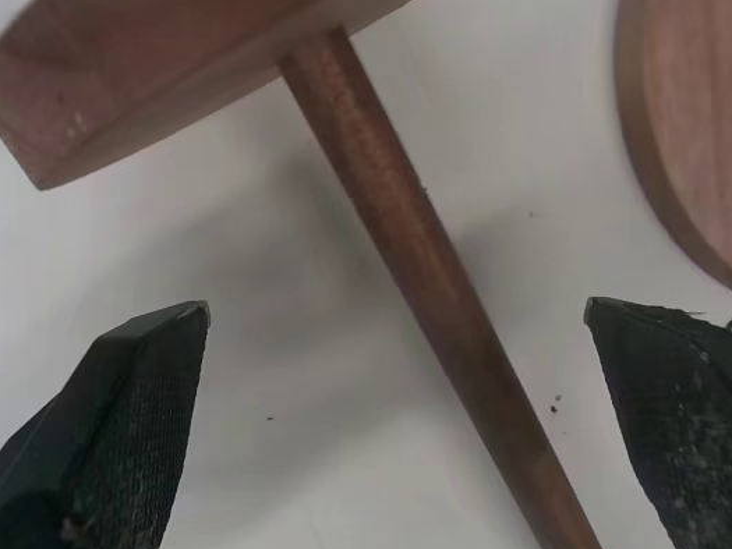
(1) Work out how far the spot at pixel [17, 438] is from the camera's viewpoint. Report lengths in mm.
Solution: 62 mm.
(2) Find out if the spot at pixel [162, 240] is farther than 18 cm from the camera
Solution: nope
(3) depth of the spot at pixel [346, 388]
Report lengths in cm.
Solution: 14.2 cm or so.
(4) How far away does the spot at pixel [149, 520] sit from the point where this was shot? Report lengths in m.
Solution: Depth: 0.074 m.
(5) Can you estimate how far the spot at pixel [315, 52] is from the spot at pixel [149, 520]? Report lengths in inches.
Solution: That's roughly 3.0 in.
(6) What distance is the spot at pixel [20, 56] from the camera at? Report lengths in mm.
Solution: Maybe 72 mm.
